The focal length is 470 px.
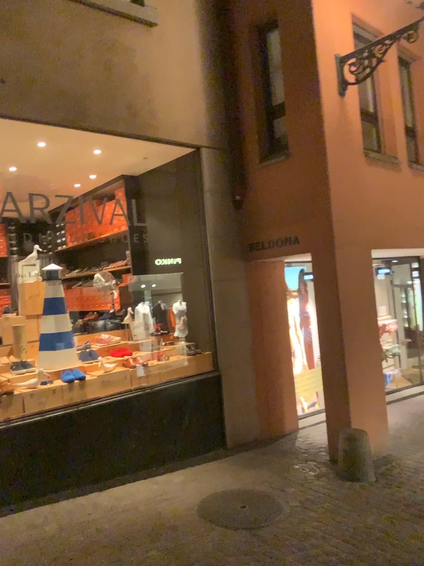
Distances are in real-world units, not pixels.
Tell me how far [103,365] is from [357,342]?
254cm

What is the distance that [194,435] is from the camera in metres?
4.94

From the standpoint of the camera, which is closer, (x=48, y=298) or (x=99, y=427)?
(x=99, y=427)

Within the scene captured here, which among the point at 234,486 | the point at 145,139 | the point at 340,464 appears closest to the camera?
the point at 234,486

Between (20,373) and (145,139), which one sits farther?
(145,139)

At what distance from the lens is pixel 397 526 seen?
334cm

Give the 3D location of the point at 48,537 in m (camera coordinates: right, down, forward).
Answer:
(-1.12, 1.79, 3.22)

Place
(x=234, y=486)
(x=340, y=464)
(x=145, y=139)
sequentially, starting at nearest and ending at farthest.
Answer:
(x=234, y=486)
(x=340, y=464)
(x=145, y=139)

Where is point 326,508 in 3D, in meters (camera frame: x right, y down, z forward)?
(0.90, 1.79, 3.63)

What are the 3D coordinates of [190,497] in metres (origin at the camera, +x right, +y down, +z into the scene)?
(-0.17, 1.81, 3.85)

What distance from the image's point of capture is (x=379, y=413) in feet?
16.3

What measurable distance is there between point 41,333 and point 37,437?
1.01 metres

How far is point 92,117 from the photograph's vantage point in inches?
173

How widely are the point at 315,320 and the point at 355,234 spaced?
3.23ft

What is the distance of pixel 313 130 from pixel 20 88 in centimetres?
283

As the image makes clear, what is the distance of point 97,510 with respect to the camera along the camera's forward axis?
3.62m

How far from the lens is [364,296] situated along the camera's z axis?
188 inches

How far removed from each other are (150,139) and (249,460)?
3.40 meters

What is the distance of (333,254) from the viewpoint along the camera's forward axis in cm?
475

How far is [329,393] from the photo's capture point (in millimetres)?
4793

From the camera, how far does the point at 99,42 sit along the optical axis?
450 cm

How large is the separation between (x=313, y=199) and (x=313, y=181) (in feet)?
0.59

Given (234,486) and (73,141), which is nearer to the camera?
(234,486)
